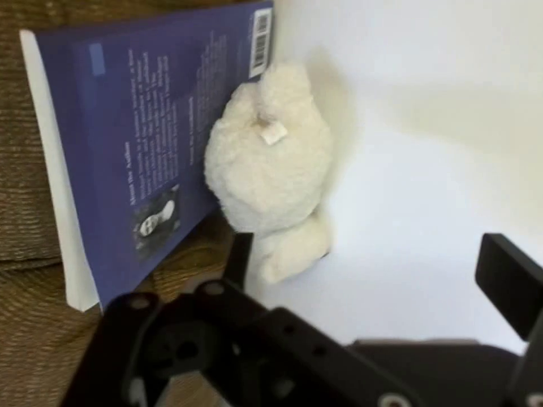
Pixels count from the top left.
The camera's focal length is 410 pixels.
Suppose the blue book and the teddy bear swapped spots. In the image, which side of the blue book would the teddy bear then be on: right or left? Left
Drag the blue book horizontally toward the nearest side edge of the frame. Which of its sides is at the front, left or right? Left
